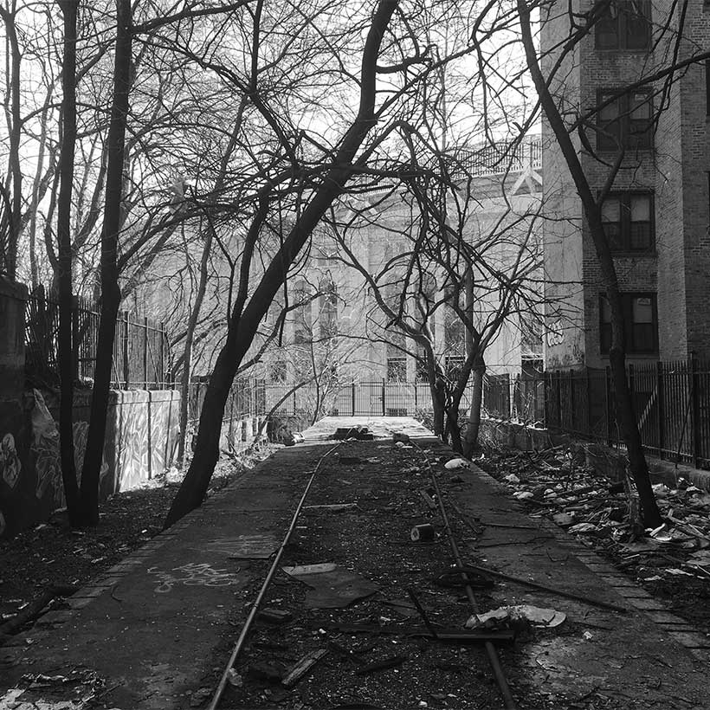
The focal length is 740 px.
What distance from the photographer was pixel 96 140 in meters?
14.5

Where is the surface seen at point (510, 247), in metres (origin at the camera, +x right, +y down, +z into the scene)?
(8.68, -6.02, 41.19)

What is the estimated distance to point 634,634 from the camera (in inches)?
210

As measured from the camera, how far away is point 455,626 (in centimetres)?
559

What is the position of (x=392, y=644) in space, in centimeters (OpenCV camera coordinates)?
(27, 206, 525)

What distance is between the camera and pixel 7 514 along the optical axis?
10.4 meters

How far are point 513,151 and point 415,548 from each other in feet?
17.8

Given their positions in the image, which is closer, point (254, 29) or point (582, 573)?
point (582, 573)

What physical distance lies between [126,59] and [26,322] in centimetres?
448

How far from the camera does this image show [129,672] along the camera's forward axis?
4699 millimetres

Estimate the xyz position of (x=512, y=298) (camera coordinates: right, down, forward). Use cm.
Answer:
(274, -99, 1285)

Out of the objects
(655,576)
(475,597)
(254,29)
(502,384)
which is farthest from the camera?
(502,384)

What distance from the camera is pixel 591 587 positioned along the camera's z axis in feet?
21.6

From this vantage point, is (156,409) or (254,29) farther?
(156,409)

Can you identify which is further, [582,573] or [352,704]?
[582,573]

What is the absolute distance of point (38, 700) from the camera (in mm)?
4289

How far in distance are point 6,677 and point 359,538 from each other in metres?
5.10

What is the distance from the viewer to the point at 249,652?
16.6 feet

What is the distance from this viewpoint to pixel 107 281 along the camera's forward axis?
11695 mm

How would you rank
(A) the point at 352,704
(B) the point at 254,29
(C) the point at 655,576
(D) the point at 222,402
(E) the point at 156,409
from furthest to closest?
(E) the point at 156,409 > (D) the point at 222,402 > (B) the point at 254,29 > (C) the point at 655,576 > (A) the point at 352,704

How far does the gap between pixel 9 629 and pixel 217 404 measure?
21.7 feet

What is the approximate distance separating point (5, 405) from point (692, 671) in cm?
928

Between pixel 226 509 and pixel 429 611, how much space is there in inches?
232
